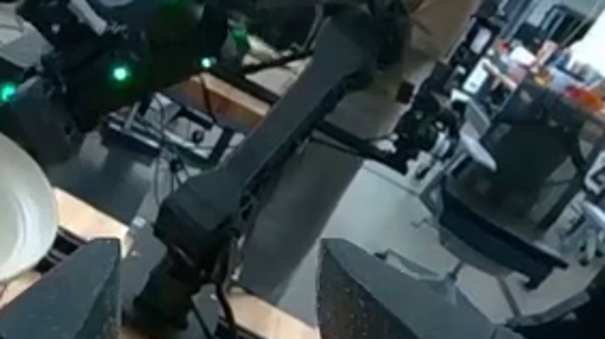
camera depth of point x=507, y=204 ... 348 cm
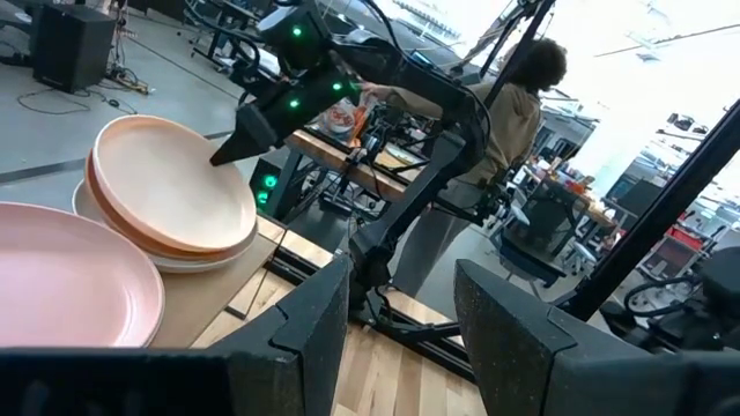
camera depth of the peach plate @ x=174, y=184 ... 47 cm
